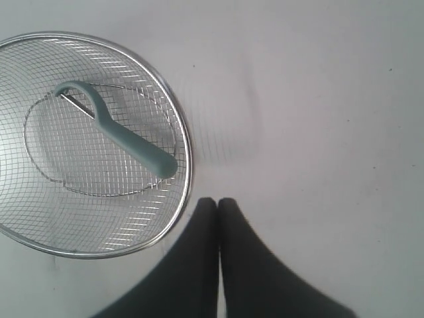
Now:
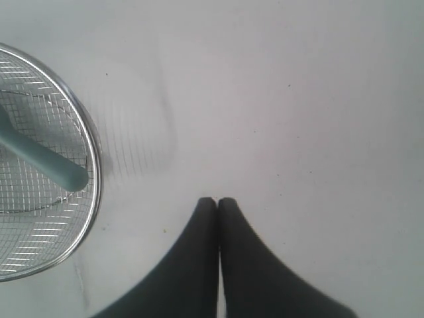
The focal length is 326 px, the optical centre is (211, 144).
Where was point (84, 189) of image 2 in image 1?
[173, 177]
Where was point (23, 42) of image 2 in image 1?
[119, 39]
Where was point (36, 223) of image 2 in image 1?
[129, 207]
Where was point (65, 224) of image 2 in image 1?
[157, 208]
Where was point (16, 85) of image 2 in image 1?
[113, 79]
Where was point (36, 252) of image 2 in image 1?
[131, 233]
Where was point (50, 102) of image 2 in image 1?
[142, 94]
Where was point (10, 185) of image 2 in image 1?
[107, 171]
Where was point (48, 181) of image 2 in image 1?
[140, 168]
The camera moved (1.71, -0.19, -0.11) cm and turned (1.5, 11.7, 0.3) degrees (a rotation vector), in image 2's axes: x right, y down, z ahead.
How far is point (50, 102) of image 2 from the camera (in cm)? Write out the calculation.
Match in image 1: (142, 94)
Lens distortion: small
Without the rotation = (142, 94) rotated by (-1.5, -11.7, -0.3) degrees = (68, 100)
Shift in x = 68 − 50 = 18 px
Pixels from centre = 68 − 211 = -143 px
Depth = (focal length × move right − pixels from centre × move ahead) / shift = (326 × 1.71 − (-143) × (-0.11)) / 18 = (557.46 − 15.73) / 18 = 541.73 / 18 = 30.1 cm
